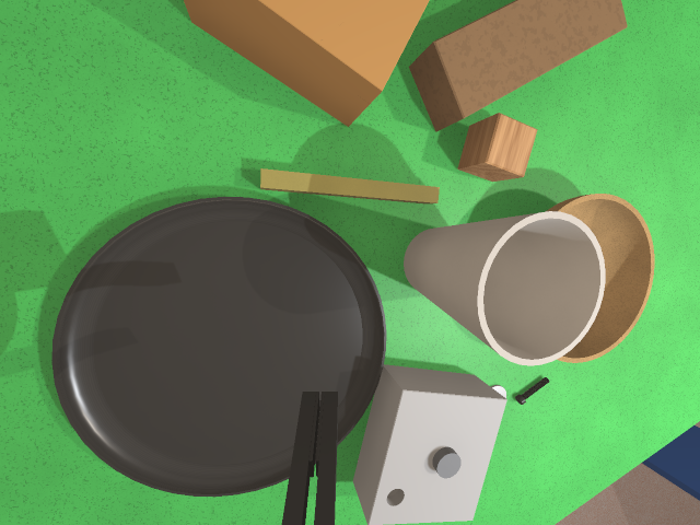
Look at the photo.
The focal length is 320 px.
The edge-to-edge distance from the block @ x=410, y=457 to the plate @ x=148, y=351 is 0.5 centimetres.
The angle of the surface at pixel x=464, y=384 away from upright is 0°.
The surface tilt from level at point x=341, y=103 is 90°.
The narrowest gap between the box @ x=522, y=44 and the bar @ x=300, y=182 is 3.9 centimetres.
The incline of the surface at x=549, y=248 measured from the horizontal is 83°.
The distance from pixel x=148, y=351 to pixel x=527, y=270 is 22.9 centimetres.
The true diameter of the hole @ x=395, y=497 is 1.3 centimetres.
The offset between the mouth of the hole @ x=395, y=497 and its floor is 0.8 centimetres.
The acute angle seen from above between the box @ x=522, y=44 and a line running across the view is 29°.
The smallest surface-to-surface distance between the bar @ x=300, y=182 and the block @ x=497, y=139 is 2.6 centimetres.
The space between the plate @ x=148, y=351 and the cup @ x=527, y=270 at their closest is 2.5 centimetres.
